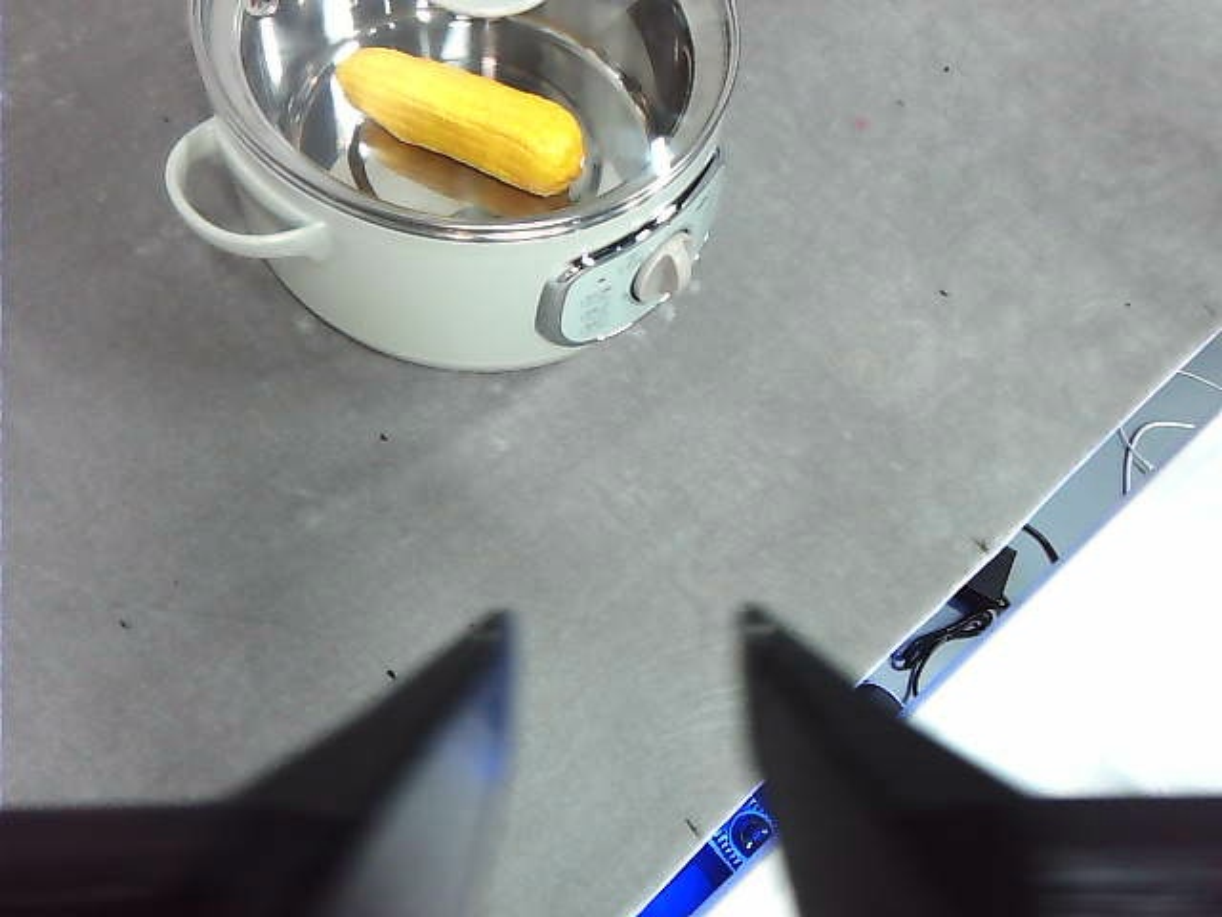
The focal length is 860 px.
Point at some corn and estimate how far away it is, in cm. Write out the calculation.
Location: (464, 115)
Opposite edges: (340, 65), (580, 163)
Apparent size = sqrt((580 - 340)^2 + (163 - 65)^2) = 259 px
Physical size ≈ 13.2 cm
Distance = focal length * physical size / apparent size = 860 * 13.2 / 259 = 43.8 cm
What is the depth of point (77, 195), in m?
0.481
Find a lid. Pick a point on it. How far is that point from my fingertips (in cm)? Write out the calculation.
Where the fingertips would meet: at (624, 634), depth ≈ 13.3 cm
Lid: at (642, 71), depth ≈ 47.3 cm
Forward = object depth - fingertip depth = 47.3 - 13.3 = 34.0 cm
Right of the fingertips ≈ 1.0 cm
Down from the fingertips ≈ -23.8 cm
Distance = sqrt(forward^2 + right^2 + down^2) = sqrt(34.0^2 + 1.0^2 + (-23.8)^2) = 41.5 cm
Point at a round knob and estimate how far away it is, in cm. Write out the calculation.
Location: (663, 276)
Opposite edges: (638, 300), (692, 246)
Apparent size = sqrt((692 - 638)^2 + (300 - 246)^2) = 76 px
Physical size ≈ 3.6 cm
Distance = focal length * physical size / apparent size = 860 * 3.6 / 76 = 40.7 cm
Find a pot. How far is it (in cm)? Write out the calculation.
Location: (451, 268)
Opposite edges: (167, 185), (718, 185)
Apparent size = 718 - 167 = 551 px
Physical size ≈ 23.7 cm
Distance = focal length * physical size / apparent size = 860 * 23.7 / 551 = 37.0 cm
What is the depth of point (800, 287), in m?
0.523
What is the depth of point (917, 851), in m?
0.069
